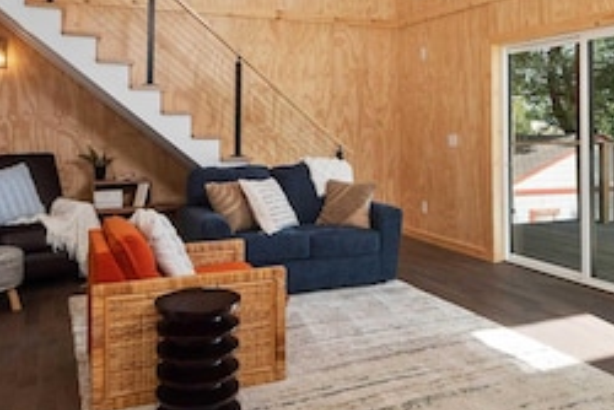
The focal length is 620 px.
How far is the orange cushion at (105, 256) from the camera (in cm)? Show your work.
Edge pixels: (98, 227), (98, 285)
Physical size: about 29.3 cm
Size in the image = 285 - 227 = 58 px
Distance from the camera = focal length * physical size / size in the image = 620 * 29.3 / 58 = 313.2 cm
